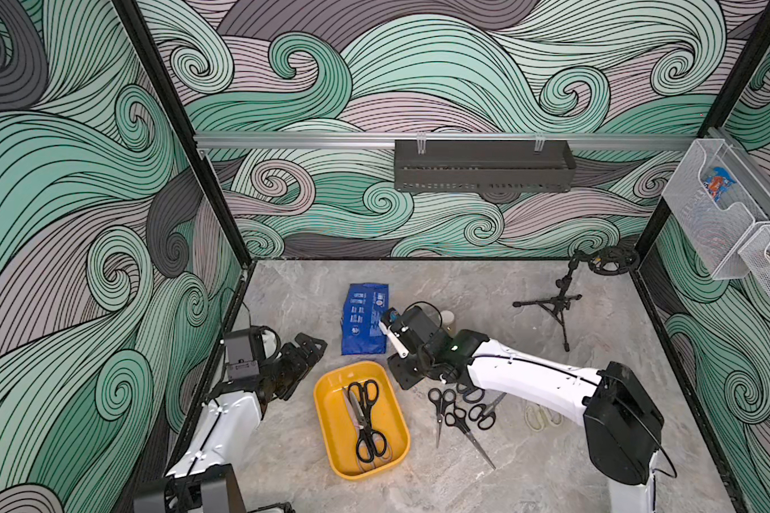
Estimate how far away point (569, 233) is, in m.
1.217
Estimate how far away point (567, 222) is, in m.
1.185
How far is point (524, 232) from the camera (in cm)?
121.4
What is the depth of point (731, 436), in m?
0.900
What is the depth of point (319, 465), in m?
0.853
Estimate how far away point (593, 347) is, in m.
1.038
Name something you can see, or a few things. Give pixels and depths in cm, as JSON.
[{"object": "small black scissors", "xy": [485, 415], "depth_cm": 92.3}, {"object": "black mini tripod stand", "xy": [622, 261], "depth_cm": 83.5}]
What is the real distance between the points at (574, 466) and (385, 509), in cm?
39.6
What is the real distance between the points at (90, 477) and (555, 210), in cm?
117.6
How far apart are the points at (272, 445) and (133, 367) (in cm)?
31.3
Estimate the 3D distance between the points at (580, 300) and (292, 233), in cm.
83.6
